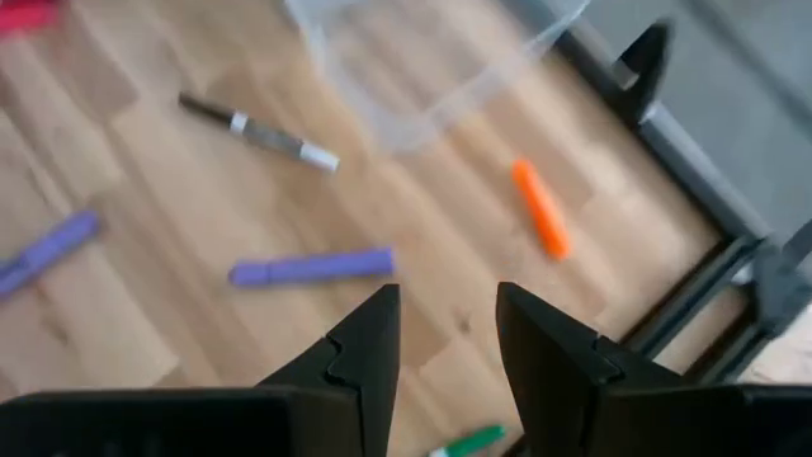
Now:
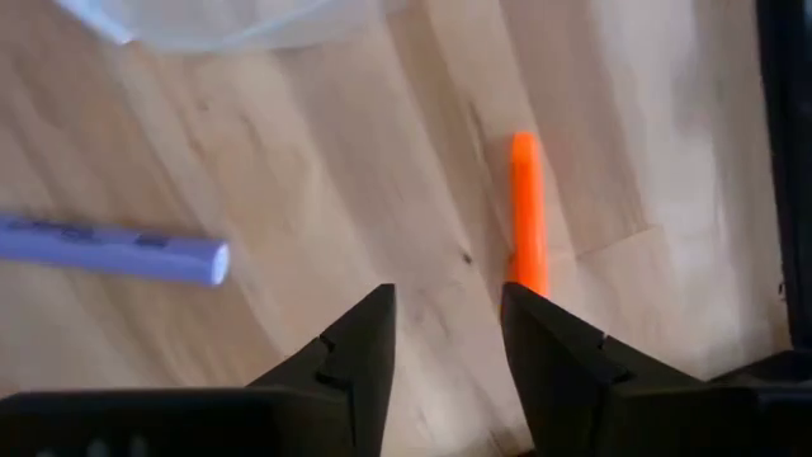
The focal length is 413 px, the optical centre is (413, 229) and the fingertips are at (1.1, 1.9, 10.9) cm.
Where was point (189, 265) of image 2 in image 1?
[375, 261]
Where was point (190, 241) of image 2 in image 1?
[373, 251]
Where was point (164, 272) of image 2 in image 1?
[365, 265]
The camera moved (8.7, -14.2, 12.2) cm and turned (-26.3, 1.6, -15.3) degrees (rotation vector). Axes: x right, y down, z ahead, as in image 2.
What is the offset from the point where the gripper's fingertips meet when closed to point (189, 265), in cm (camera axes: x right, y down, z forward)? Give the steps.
Match in image 1: (375, 261)
Lens distortion: small
Without the rotation = (375, 261) rotated by (26.3, -1.6, 15.3) degrees = (379, 51)
Shift in y = 51 - 265 = -214 px
Pixels from centre = 51 - 229 = -178 px
Depth = (focal length · move down - pixels from centre · move ahead) / shift = (413 · (-14.2) - (-178) · 12.2) / (-214) = (-5864.6 - (-2171.6)) / (-214) = -3693 / (-214) = 17.3 cm
Right of the camera = (x - centre x) · depth / focal length = (189 - 413) · 17.3 / 413 = -9.4 cm
Down from the camera = (y - centre y) · depth / focal length = (265 - 229) · 17.3 / 413 = 1.5 cm
From the fingertips = (right, down, depth) - fingertips = (-9.4, 1.5, 17.3) - (1.1, 1.9, 10.9) = (-10.5, -0.4, 6.4) cm
Between the fingers? no
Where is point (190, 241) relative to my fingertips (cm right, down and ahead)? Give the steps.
Match in image 1: (373, 251)
Lens distortion: small
Without the rotation = (373, 251) rotated by (26.3, -1.6, 15.3) degrees = (379, 39)
Shift in y = 39 - 241 = -202 px
Pixels from centre = 39 - 229 = -190 px
Depth = (focal length · move down - pixels from centre · move ahead) / shift = (413 · (-14.2) - (-190) · 12.2) / (-202) = (-5864.6 - (-2318)) / (-202) = -3546.6 / (-202) = 17.6 cm
Right of the camera = (x - centre x) · depth / focal length = (190 - 413) · 17.6 / 413 = -9.5 cm
Down from the camera = (y - centre y) · depth / focal length = (241 - 229) · 17.6 / 413 = 0.5 cm
From the fingertips = (right, down, depth) - fingertips = (-9.5, 0.5, 17.6) - (1.1, 1.9, 10.9) = (-10.6, -1.4, 6.7) cm
Between the fingers? no
